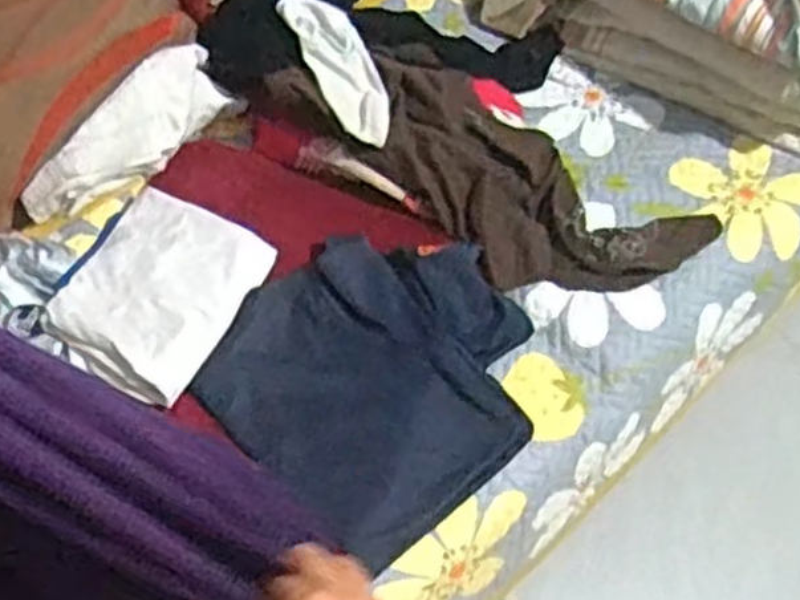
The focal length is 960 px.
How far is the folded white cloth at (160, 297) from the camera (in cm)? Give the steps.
Edge pixels: (211, 211), (94, 374)
Real size ≈ 22.4 cm
Size in the image = √((211 - 94)² + (374 - 211)²) = 201 px
Distance = focal length · real size / size in the image = 960 · 22.4 / 201 = 107.0 cm
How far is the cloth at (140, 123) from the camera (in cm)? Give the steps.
Edge pixels: (28, 216), (207, 52)
Real size ≈ 29.2 cm
Size in the image = √((207 - 28)² + (216 - 52)²) = 243 px
Distance = focal length · real size / size in the image = 960 · 29.2 / 243 = 115.4 cm
